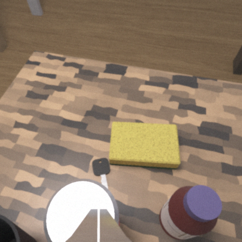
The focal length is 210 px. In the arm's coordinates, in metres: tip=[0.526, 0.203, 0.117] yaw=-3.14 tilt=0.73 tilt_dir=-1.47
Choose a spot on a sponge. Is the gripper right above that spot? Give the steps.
Sponge: pixel (144, 145)
Spot straight below the gripper: (106, 228)
Offset right in the picture ≈ 0.053 m
Offset up in the picture ≈ 0.122 m
Picture right, in the arm's axes = (cos(yaw), sin(yaw)) = (cos(-3.14), sin(-3.14)) = (-1.000, -0.002)
Picture up, in the arm's axes = (-sin(yaw), cos(yaw)) = (0.002, -1.000)
Move = offset right · picture right + offset up · picture up = 0.053 · (-1.000, -0.002) + 0.122 · (0.002, -1.000) = (-0.053, -0.122) m
Goal = tip + move = (0.526, 0.203) + (-0.053, -0.122) = (0.473, 0.081) m
Length of the move = √((-0.053)² + (-0.122)²) = 0.133 m
Lined up (within 0.02 m)? 0.133 ≥ 0.02, so no
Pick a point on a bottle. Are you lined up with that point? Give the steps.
Bottle: pixel (190, 212)
Spot straight below the gripper: (106, 228)
Offset right in the picture ≈ 0.075 m
Offset up in the picture ≈ 0.015 m
Picture right, in the arm's axes = (cos(yaw), sin(yaw)) = (cos(-3.14), sin(-3.14)) = (-1.000, -0.002)
Picture up, in the arm's axes = (-sin(yaw), cos(yaw)) = (0.002, -1.000)
Move = offset right · picture right + offset up · picture up = 0.075 · (-1.000, -0.002) + 0.015 · (0.002, -1.000) = (-0.075, -0.015) m
Goal = tip + move = (0.526, 0.203) + (-0.075, -0.015) = (0.451, 0.188) m
Length of the move = √((-0.075)² + (-0.015)²) = 0.076 m
Lined up (within 0.02 m)? 0.076 ≥ 0.02, so no
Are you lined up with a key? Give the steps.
Key: pixel (101, 169)
Spot straight below the gripper: (106, 228)
Offset right in the picture ≈ -0.014 m
Offset up in the picture ≈ 0.093 m
Picture right, in the arm's axes = (cos(yaw), sin(yaw)) = (cos(-3.14), sin(-3.14)) = (-1.000, -0.002)
Picture up, in the arm's axes = (-sin(yaw), cos(yaw)) = (0.002, -1.000)
Move = offset right · picture right + offset up · picture up = -0.014 · (-1.000, -0.002) + 0.093 · (0.002, -1.000) = (0.014, -0.093) m
Goal = tip + move = (0.526, 0.203) + (0.014, -0.093) = (0.540, 0.110) m
Length of the move = √(0.014² + (-0.093)²) = 0.094 m
Lined up (within 0.02 m)? 0.094 ≥ 0.02, so no
